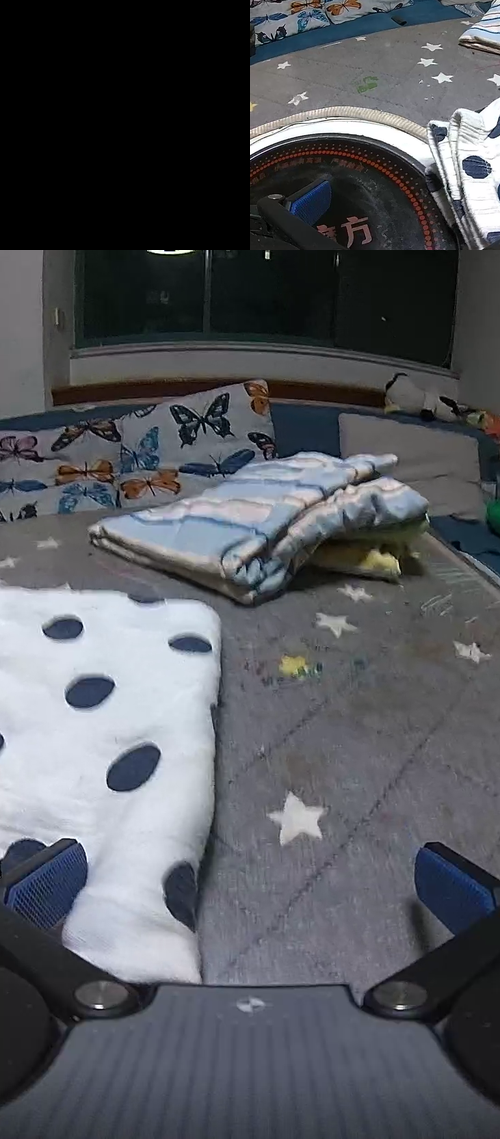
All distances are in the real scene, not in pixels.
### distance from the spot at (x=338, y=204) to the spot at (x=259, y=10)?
162.7 cm.

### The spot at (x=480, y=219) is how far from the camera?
11.3 cm.

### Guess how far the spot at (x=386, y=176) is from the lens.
21.0 cm.

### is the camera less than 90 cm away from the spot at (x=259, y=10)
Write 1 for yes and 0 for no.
0

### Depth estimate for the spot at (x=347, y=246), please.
16.8 cm.

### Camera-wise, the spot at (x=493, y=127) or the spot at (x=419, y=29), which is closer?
The spot at (x=493, y=127).

